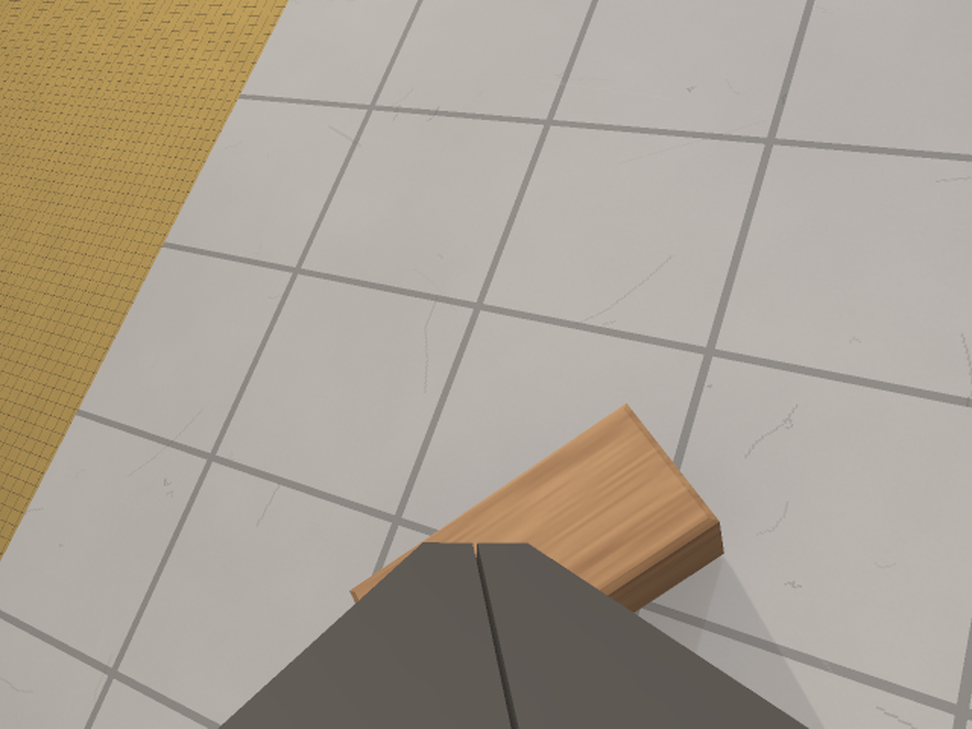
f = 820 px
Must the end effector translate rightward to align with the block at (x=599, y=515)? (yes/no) yes
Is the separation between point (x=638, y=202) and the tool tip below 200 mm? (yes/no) yes
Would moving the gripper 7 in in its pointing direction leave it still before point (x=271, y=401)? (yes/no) no
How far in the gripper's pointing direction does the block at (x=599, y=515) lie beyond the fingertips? About 1.3 in, forward only.
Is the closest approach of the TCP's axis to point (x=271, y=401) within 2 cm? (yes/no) no
